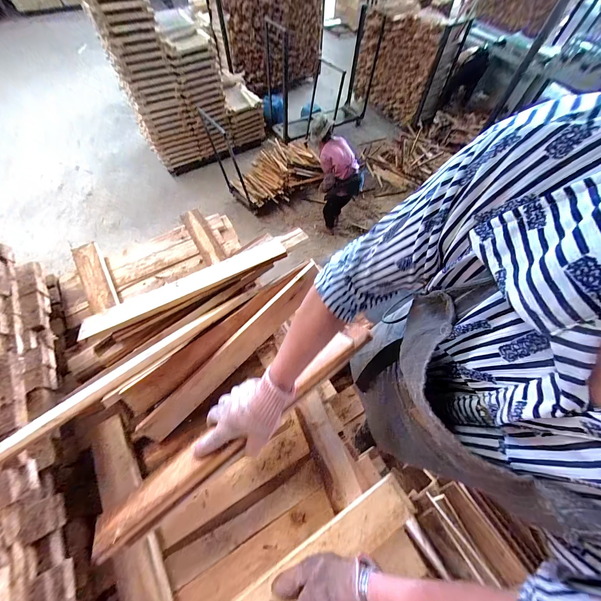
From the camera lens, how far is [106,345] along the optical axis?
1.884ft

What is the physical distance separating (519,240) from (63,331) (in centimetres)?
92.7

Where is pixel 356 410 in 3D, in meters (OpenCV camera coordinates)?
(0.263, 0.516, 1.220)

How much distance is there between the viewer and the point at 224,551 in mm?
464

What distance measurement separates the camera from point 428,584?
31.2cm

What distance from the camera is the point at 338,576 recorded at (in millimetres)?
368

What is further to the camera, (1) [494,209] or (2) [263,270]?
(2) [263,270]

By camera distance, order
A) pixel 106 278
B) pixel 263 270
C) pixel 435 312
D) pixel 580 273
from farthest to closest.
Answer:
pixel 106 278 > pixel 263 270 > pixel 435 312 > pixel 580 273

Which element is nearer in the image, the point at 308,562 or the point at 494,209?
the point at 494,209

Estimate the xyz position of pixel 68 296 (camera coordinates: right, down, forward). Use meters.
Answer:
(-0.641, -0.012, 0.720)

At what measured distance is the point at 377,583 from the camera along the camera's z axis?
0.335 metres

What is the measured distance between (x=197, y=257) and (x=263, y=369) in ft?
1.316

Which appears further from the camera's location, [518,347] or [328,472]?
[328,472]

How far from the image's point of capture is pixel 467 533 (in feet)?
2.639

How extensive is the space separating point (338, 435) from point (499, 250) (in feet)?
1.608

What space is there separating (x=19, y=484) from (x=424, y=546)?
3.350 ft

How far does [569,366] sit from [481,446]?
0.129 m

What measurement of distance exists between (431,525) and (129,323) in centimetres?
106.7

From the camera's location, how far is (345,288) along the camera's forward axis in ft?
1.182

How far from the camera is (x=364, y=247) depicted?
0.326 m

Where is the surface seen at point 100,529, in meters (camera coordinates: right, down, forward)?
(-0.293, 0.337, 0.383)

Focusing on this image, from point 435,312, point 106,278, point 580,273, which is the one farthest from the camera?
point 106,278

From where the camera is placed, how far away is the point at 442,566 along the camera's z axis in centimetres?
75.7
